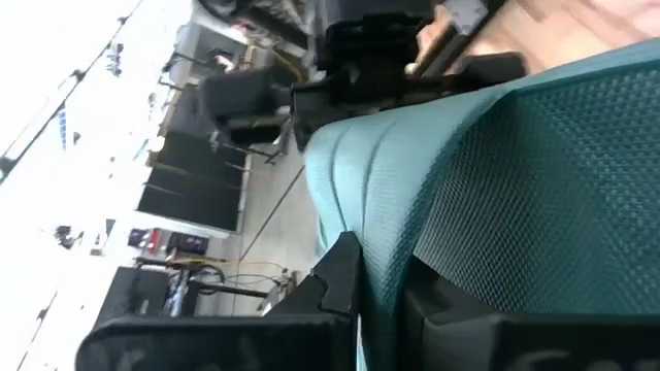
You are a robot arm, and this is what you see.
- am i right that the surface at 319,307 is further from camera than the surface at 293,267
Answer yes or no.
- No.
- Need depth of the surface at 121,296 from the camera. I need it in m.
- 2.70 meters.
- What's the distance from my viewpoint to the surface at 307,212 (m)?
- 3.31 meters.
- Which is further into the scene, the surface at 132,279 or the surface at 408,302?
- The surface at 132,279.
